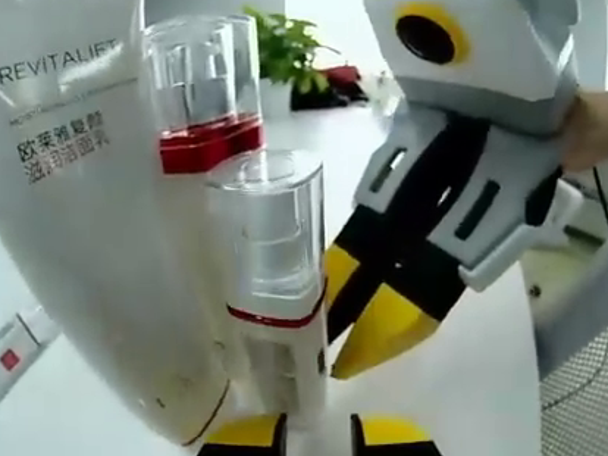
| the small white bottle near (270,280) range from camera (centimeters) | 8.2 |
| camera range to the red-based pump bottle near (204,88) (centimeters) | 8.8 |
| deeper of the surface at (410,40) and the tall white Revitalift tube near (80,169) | surface at (410,40) |
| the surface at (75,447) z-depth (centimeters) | 10.4 |
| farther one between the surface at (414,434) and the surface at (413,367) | surface at (413,367) |
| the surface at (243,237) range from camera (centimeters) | 7.8 |
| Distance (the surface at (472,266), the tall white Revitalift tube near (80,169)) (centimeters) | 11.4 |
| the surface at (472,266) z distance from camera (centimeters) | 9.4 |
